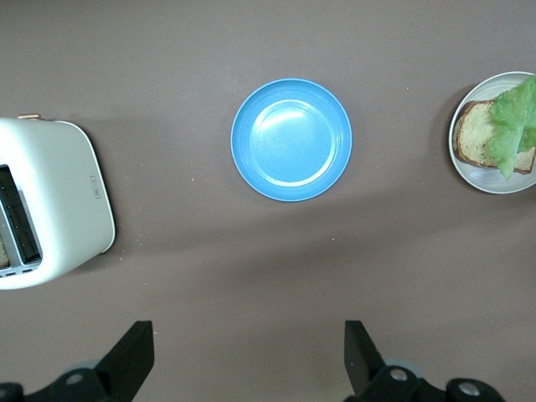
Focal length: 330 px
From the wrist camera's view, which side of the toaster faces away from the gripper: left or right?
left
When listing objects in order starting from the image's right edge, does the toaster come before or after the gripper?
after
